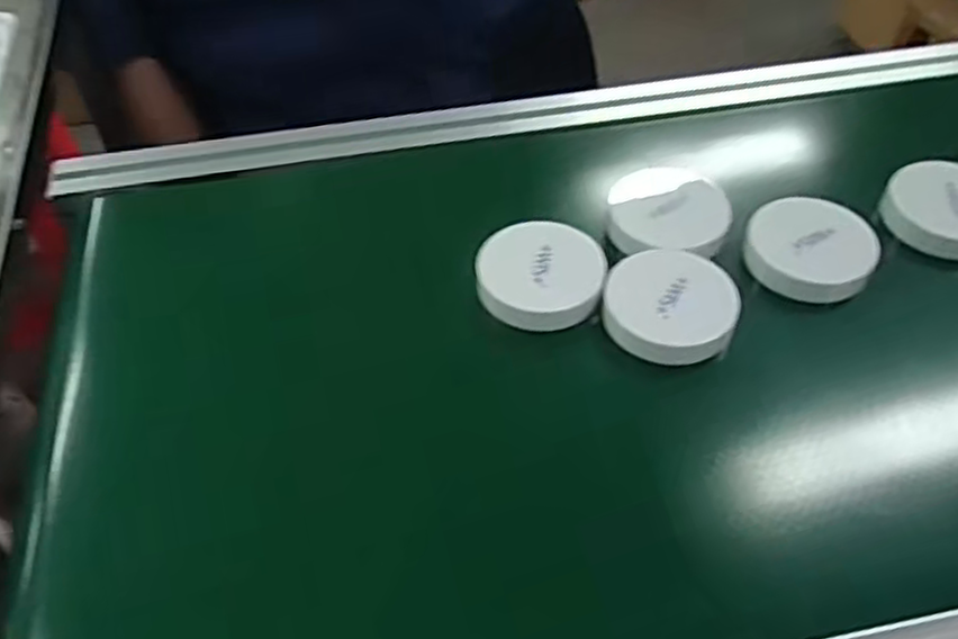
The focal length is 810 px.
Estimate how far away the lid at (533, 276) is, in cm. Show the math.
Edge pixels: (474, 273), (607, 273)
Physical size ≈ 8.1 cm
Apparent size = 607 - 474 = 133 px
Distance = focal length × physical size / apparent size = 810 × 8.1 / 133 = 49.3 cm
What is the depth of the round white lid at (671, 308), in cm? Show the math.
Edge pixels: (601, 307), (741, 307)
Physical size ≈ 8.4 cm
Apparent size = 741 - 601 = 140 px
Distance = focal length × physical size / apparent size = 810 × 8.4 / 140 = 48.6 cm
